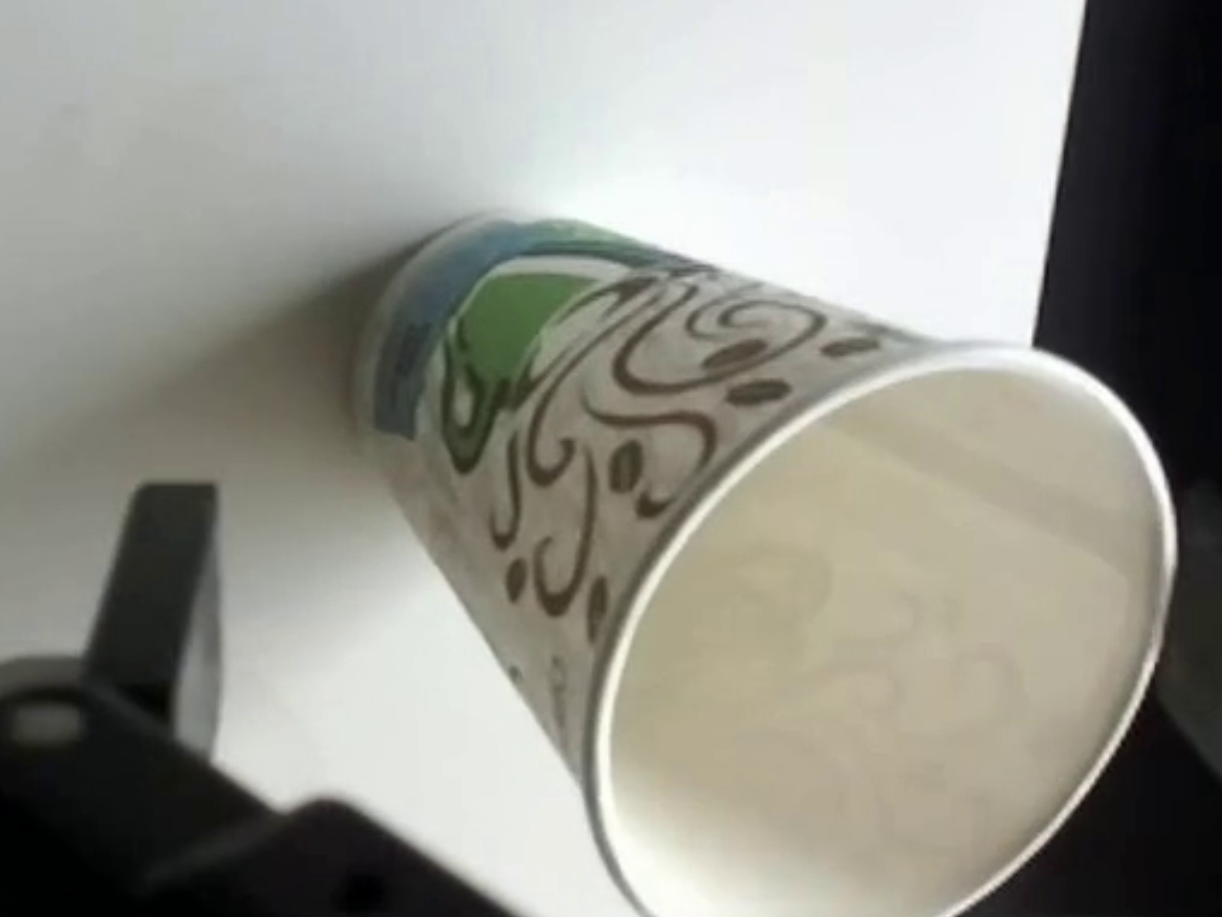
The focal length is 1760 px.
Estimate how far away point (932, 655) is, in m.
0.244
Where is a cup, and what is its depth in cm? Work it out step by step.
Location: (896, 610)
Opposite edges: (642, 914), (813, 302)
Apparent size = √((813 - 642)² + (914 - 302)²) = 635 px
Physical size ≈ 8.2 cm
Depth = focal length × physical size / apparent size = 1760 × 8.2 / 635 = 22.7 cm
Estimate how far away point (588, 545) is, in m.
0.218
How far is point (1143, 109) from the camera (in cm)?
67.1
